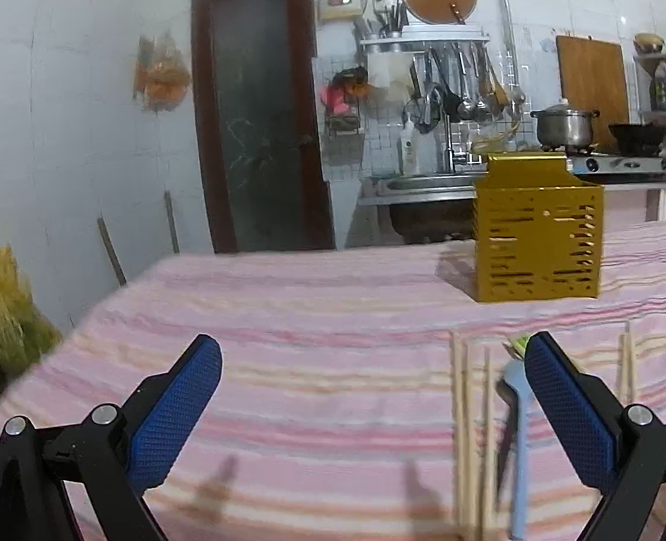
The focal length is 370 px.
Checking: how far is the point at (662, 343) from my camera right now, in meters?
0.236 meters
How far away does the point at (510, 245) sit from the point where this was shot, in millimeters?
369 millimeters
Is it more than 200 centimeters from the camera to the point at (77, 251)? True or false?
False
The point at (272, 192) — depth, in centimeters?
179.8 centimeters
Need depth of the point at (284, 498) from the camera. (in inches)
7.5 inches
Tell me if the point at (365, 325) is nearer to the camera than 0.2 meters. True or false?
False
